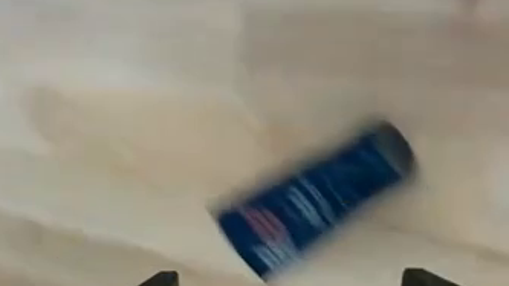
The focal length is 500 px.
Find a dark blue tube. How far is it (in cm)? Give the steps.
Pixel: (274, 224)
Edges: (304, 167), (336, 226)
Span in pixels = √((336 − 304)² + (226 − 167)²) = 67 px
Physical span ≈ 2.9 cm
Depth = focal length × physical span ÷ span in pixels = 500 × 2.9 ÷ 67 = 21.6 cm
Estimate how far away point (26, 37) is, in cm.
27.4
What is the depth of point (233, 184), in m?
0.25
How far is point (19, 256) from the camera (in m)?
0.34
